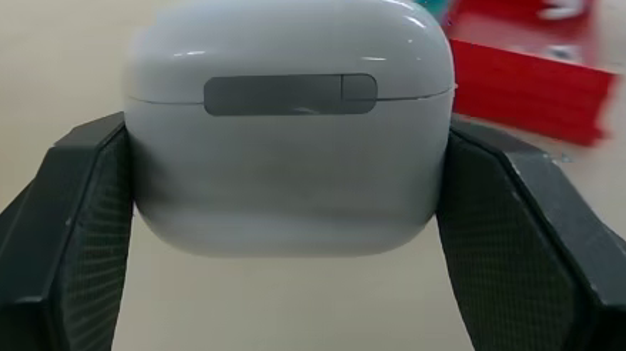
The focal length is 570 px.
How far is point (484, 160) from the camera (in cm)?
7.8
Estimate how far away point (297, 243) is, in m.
0.091
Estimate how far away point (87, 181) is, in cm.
7.3
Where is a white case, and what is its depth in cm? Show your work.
Location: (268, 150)
Edge pixels: (126, 122), (448, 122)
Size in the image = 448 − 126 = 322 px
True size ≈ 5.0 cm
Distance = focal length × true size / size in the image = 570 × 5.0 / 322 = 8.9 cm
